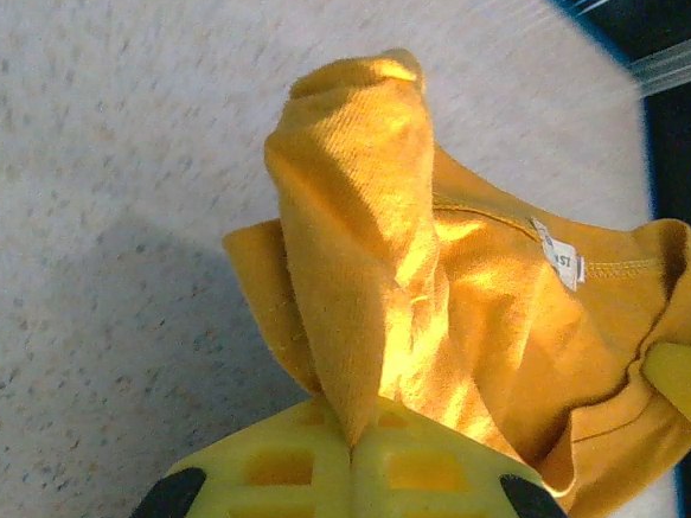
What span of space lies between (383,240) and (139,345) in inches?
5.31

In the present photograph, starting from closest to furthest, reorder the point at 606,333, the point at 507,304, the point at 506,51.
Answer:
the point at 507,304
the point at 606,333
the point at 506,51

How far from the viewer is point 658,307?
0.19 meters

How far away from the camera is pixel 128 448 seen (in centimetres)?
17.6

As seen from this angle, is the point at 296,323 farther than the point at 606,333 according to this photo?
No

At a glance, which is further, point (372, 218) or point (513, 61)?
point (513, 61)

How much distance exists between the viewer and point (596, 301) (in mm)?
175

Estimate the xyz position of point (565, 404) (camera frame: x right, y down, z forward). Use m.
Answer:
(0.081, 0.053, 0.168)

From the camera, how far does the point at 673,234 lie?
7.47 inches

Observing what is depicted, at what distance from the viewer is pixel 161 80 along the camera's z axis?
199 millimetres

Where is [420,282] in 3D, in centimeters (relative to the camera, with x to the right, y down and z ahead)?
(1.5, 0.5, 9.4)

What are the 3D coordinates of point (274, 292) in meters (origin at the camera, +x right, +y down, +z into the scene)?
(-0.014, 0.006, 0.090)

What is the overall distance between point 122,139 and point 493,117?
11.15 inches

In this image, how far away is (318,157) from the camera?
85 millimetres

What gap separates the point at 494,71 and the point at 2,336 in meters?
0.37

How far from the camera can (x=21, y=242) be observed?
0.528 feet

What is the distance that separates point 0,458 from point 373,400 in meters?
0.15

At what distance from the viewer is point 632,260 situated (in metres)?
0.19

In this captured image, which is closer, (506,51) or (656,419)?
(656,419)

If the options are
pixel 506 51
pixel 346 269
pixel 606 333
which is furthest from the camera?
pixel 506 51

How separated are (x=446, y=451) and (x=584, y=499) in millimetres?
145

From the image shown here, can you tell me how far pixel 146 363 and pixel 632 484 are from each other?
0.20m

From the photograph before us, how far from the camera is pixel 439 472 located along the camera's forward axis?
0.232 feet
